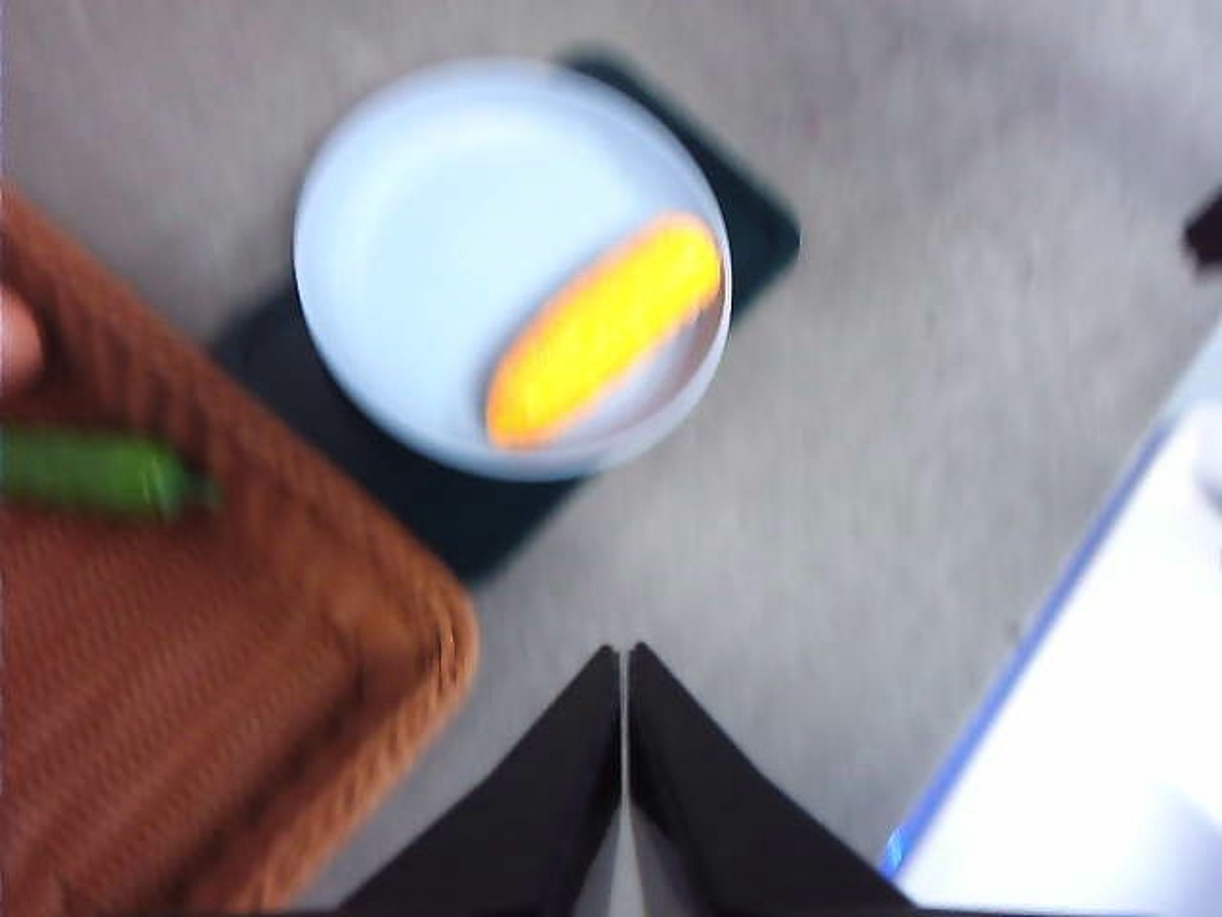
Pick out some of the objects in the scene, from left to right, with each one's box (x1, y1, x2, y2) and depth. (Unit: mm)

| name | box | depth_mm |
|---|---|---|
| brown wicker basket | [0, 187, 477, 917] | 342 |
| black tray | [216, 52, 800, 583] | 392 |
| white plate | [294, 61, 731, 480] | 436 |
| yellow toy corn | [485, 214, 722, 449] | 406 |

